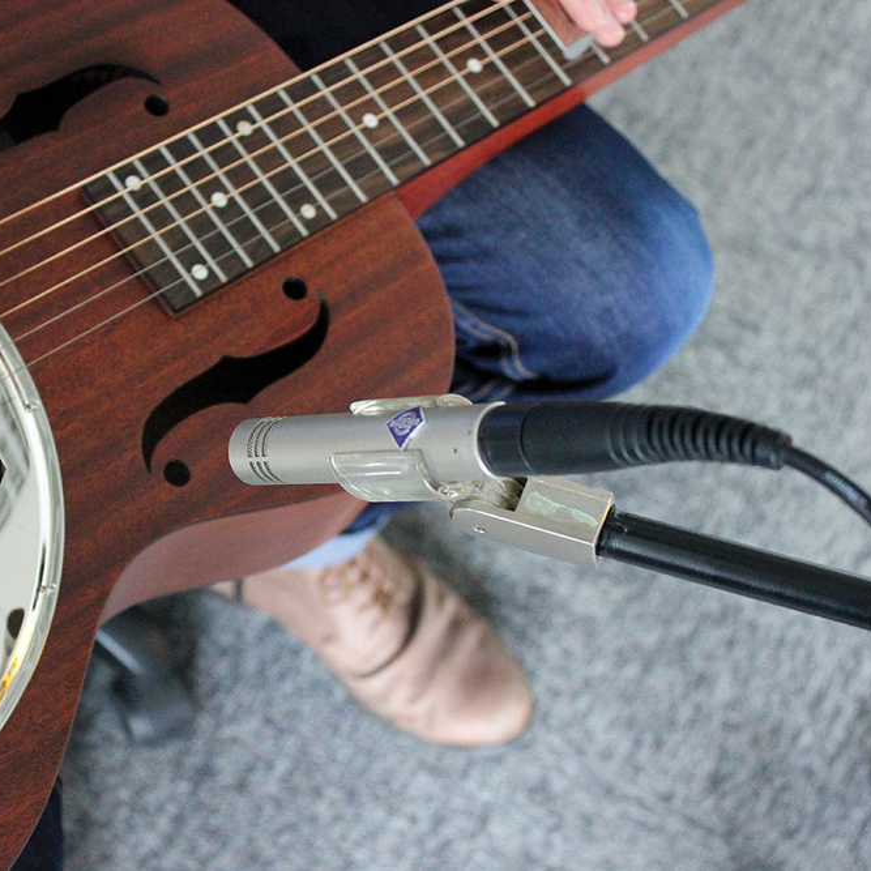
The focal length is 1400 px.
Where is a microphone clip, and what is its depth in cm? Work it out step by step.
Pixel: (481, 499)
Endpoints: (332, 455), (596, 538)
Span in the image = sqrt((596 - 332)^2 + (538 - 455)^2) = 277 px
True span: about 10.4 cm
Distance from the camera = focal length * true span / span in the image = 1400 * 10.4 / 277 = 52.6 cm
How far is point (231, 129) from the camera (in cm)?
76.6
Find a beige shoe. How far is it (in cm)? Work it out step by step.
Pixel: (400, 645)
Endpoints: (253, 575), (528, 721)
Span in the image = sqrt((528 - 253)^2 + (721 - 575)^2) = 311 px
True span: about 24.6 cm
Distance from the camera = focal length * true span / span in the image = 1400 * 24.6 / 311 = 110.7 cm
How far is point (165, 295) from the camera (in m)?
0.726
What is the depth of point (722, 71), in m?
1.371
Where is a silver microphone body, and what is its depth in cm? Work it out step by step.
Pixel: (359, 439)
Endpoints: (229, 452), (474, 436)
Span in the image = sqrt((474 - 229)^2 + (452 - 436)^2) = 246 px
True span: about 9.4 cm
Distance from the camera = focal length * true span / span in the image = 1400 * 9.4 / 246 = 53.5 cm
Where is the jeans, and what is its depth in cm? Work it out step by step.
Pixel: (563, 270)
Endpoints: (336, 560), (645, 161)
Span in the image = sqrt((645 - 336)^2 + (560 - 161)^2) = 505 px
True span: about 33.6 cm
Distance from the camera = focal length * true span / span in the image = 1400 * 33.6 / 505 = 93.1 cm
